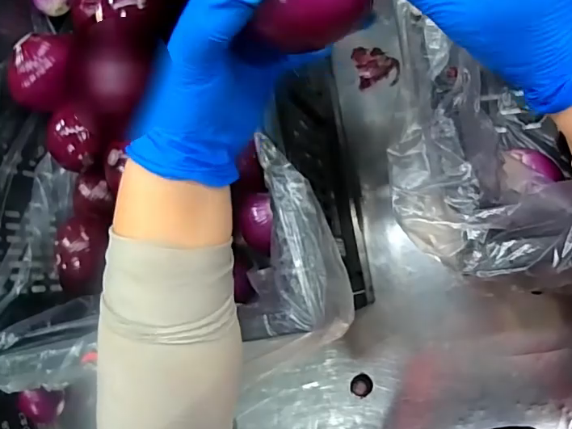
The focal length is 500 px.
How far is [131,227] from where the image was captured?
0.912 ft

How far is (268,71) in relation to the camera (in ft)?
0.924

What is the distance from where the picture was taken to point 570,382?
449mm

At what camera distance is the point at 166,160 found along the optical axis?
26.2 centimetres

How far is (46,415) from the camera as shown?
622 millimetres

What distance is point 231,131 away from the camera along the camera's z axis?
27.5 cm

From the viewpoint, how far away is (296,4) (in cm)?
22.0

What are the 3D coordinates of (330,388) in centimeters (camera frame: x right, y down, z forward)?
(4.6, 19.2, 52.7)

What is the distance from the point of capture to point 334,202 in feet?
1.628

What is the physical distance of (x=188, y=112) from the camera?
24.7 centimetres

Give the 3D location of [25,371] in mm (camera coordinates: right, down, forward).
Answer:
(-248, 132, 400)

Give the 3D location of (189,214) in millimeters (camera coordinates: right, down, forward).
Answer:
(-54, -1, 278)
